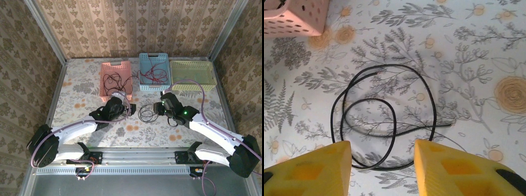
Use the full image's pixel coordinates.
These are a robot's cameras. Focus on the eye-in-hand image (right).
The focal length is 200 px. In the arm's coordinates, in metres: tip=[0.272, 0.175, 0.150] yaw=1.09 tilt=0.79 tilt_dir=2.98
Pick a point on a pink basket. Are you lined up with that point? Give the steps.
Pink basket: pixel (309, 5)
Spot straight below the gripper: (419, 142)
Offset right in the picture ≈ -0.121 m
Offset up in the picture ≈ 0.170 m
Picture right, in the arm's axes = (cos(yaw), sin(yaw)) = (cos(1.09), sin(1.09)) = (0.462, 0.887)
Picture up, in the arm's axes = (-sin(yaw), cos(yaw)) = (-0.887, 0.462)
Move = offset right × picture right + offset up × picture up = -0.121 × (0.462, 0.887) + 0.170 × (-0.887, 0.462) = (-0.207, -0.029) m
New position = tip + move = (0.272, 0.175) + (-0.207, -0.029) = (0.065, 0.146) m
Length of the move = √((-0.207)² + (-0.029)²) = 0.209 m
Lined up (within 0.02 m)? 0.209 ≥ 0.02, so no
